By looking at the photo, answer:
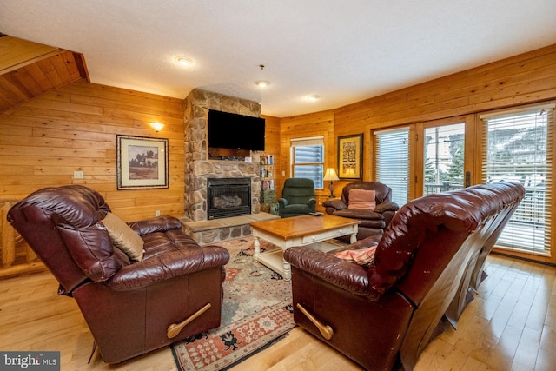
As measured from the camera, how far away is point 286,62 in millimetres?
3166

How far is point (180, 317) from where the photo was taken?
1.48 metres

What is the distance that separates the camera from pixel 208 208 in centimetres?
429

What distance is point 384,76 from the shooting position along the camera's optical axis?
3.63 meters

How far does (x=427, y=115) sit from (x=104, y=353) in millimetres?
4804

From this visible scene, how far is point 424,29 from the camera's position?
8.07 ft

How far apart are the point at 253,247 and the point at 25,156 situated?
3.45 meters

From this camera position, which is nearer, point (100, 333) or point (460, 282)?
point (100, 333)

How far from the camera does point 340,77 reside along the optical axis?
3.68 m

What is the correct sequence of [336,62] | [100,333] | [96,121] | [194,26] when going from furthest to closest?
[96,121] → [336,62] → [194,26] → [100,333]

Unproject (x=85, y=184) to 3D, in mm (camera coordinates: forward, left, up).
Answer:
(3729, 3054, 14)

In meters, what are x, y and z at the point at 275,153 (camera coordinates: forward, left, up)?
(6.22, 0.06, 0.85)

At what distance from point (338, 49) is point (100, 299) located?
10.5ft

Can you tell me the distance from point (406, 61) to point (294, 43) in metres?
1.60

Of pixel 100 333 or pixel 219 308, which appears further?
pixel 219 308

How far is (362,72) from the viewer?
3494 mm

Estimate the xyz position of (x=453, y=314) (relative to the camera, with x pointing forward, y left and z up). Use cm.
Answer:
(175, -131, -96)

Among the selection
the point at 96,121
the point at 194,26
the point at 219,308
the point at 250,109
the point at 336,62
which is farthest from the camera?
the point at 250,109

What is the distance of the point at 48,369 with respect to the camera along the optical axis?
54.7 inches

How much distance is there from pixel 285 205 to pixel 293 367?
3.43 m

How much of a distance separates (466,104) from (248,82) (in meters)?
3.32

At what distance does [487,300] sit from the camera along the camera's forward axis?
6.93 feet

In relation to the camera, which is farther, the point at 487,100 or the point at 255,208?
the point at 255,208
